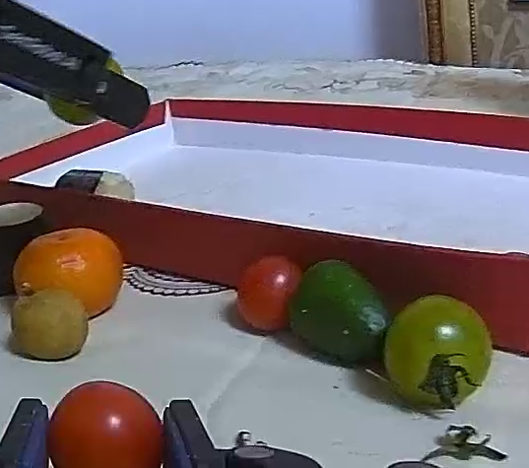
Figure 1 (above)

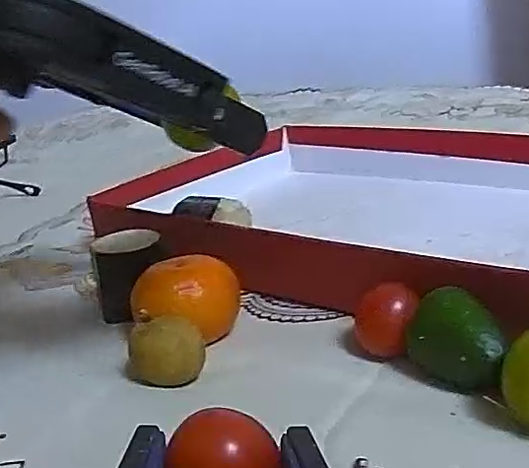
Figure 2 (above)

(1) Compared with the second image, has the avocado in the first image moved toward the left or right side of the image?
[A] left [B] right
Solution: [A]
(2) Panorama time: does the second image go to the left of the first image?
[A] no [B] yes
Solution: [B]
